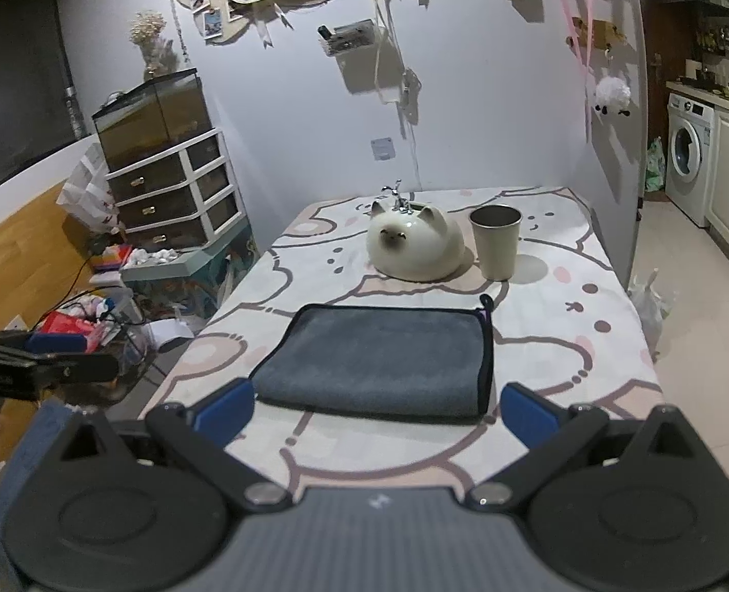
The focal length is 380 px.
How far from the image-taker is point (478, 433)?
374 millimetres

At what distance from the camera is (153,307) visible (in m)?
1.061

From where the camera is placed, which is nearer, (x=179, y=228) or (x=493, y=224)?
(x=493, y=224)

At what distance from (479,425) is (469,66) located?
0.767 m

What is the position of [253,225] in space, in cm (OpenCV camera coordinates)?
(-36.1, -22.9, 118.6)

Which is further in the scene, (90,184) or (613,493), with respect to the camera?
(90,184)

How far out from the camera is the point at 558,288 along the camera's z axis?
0.534 metres

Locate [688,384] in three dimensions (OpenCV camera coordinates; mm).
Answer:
(1198, 332, 1007)

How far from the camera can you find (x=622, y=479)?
51mm

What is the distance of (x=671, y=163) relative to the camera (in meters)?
2.022

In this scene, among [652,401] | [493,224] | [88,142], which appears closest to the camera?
[652,401]

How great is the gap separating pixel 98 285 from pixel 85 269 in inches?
3.89

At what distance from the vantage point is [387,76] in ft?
2.648

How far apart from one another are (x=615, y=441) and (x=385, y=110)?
932mm

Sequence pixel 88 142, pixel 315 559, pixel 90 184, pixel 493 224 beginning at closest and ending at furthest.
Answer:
pixel 315 559, pixel 493 224, pixel 90 184, pixel 88 142

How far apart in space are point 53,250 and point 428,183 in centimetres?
119.6

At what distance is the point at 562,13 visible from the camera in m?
0.584

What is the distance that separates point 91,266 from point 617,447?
1448 millimetres

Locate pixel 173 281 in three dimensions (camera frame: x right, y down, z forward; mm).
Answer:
(-532, -40, 969)

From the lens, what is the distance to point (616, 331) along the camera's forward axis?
1.420 feet

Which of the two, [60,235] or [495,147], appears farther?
[60,235]

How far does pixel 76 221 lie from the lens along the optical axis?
1.025 metres

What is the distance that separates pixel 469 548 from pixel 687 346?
1.715 metres
